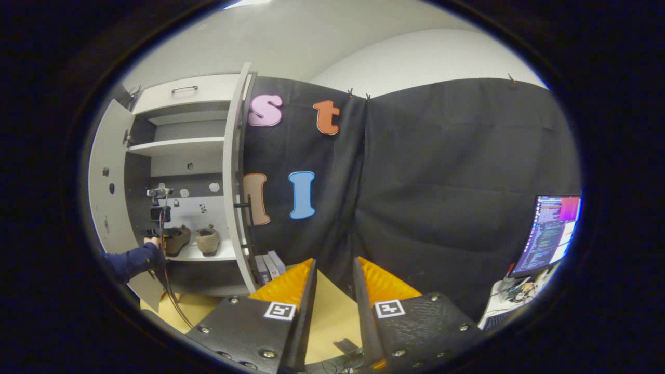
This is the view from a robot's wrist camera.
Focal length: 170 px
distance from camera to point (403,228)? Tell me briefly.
About 81.8 centimeters.
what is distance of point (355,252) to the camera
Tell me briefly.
Looks like 113.2 centimeters.
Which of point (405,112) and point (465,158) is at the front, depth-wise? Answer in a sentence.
It's point (465,158).
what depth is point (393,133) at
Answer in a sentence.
The camera is 91.8 centimeters from point (393,133).
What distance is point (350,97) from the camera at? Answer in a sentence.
It's 105.8 centimeters away.
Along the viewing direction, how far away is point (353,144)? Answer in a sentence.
It's roughly 103.0 centimeters from the lens.
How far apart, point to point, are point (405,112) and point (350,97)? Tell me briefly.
Just about 44.3 centimeters.
